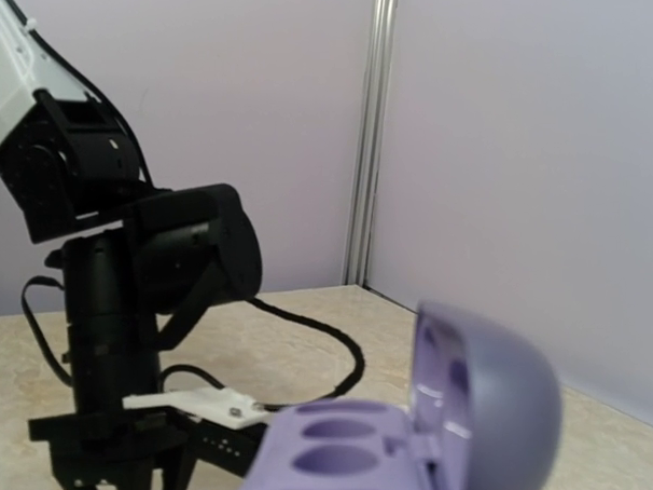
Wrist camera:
| pixel (x=457, y=28) camera depth | 0.83 meters |
| camera depth of pixel (x=405, y=71) | 0.94 meters |
| depth to pixel (x=524, y=46) | 0.73 meters |
| pixel (x=38, y=349) vs pixel (x=470, y=216) nearer camera | pixel (x=38, y=349) |
| nearer the camera, pixel (x=194, y=269) or pixel (x=44, y=314) | pixel (x=194, y=269) |
